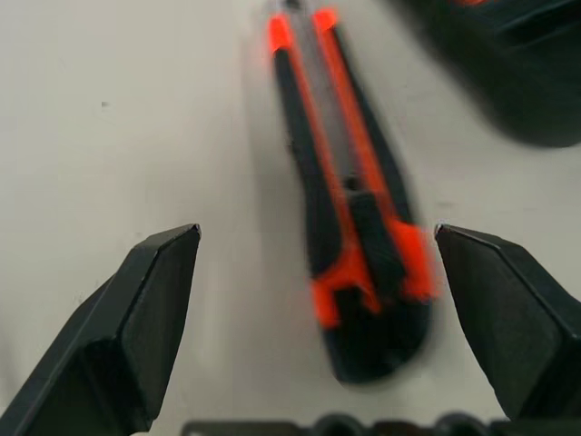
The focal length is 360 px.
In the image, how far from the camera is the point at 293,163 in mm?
122

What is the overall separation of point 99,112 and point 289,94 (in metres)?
0.070

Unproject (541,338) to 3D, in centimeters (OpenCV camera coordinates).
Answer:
(4.4, 2.1, 6.2)

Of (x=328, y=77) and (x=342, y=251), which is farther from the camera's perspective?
(x=328, y=77)

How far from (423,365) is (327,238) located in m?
0.046

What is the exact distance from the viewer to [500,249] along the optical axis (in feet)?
0.245

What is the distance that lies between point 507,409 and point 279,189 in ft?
0.273

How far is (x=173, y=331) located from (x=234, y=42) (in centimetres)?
11.3

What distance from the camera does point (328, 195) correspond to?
10.7cm

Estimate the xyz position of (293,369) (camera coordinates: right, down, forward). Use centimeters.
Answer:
(0.1, 4.3, 10.3)

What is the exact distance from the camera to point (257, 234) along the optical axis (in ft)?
0.379

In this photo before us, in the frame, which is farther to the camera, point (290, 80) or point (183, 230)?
point (290, 80)

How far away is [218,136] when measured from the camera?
0.415ft

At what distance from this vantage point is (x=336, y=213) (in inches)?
4.11

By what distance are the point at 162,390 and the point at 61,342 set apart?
0.077 ft

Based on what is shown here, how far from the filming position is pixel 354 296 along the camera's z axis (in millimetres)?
99

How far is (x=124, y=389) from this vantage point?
0.063m

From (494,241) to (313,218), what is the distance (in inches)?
1.85

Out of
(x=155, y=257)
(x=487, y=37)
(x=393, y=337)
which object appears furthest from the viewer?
(x=487, y=37)

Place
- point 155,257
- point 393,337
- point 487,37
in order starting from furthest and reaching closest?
point 487,37 → point 393,337 → point 155,257

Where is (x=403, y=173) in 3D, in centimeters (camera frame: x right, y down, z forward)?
(3.6, -1.5, 11.3)

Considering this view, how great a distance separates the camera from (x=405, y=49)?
0.138 metres
